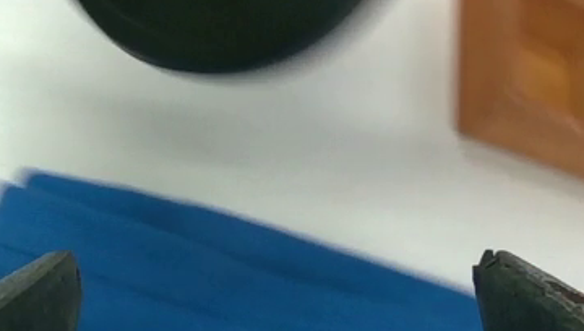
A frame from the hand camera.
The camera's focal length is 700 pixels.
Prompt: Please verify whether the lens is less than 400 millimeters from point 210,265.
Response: Yes.

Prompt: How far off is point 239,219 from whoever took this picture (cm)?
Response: 30.2 centimeters.

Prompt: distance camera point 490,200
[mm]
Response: 404 millimeters.

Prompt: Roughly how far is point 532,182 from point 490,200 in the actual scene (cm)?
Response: 3.9 centimeters.

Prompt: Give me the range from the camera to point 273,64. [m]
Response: 0.179 meters.

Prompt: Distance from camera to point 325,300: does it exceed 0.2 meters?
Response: Yes.

